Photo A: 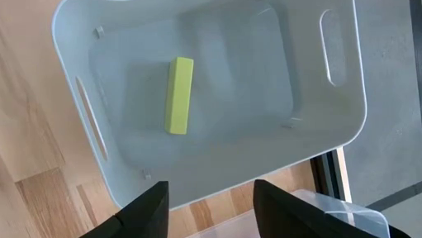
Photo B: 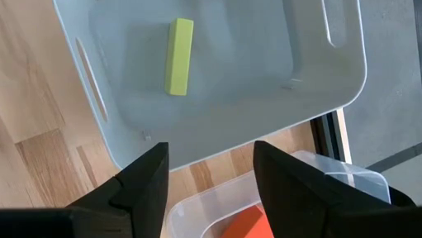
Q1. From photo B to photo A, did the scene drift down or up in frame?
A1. down

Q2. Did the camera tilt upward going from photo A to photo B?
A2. no

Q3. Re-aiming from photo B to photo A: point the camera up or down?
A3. up

